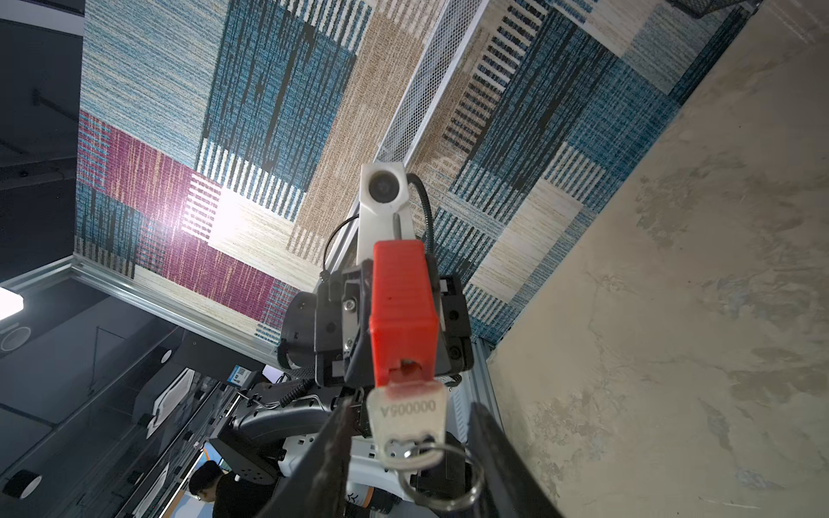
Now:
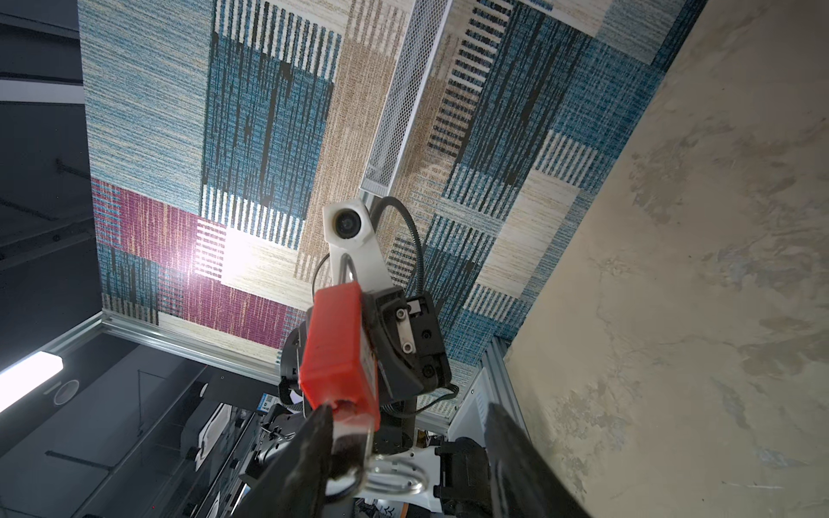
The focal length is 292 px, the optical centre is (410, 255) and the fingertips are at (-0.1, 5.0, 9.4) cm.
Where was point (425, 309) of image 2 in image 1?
[452, 290]
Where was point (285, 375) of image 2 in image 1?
[286, 339]
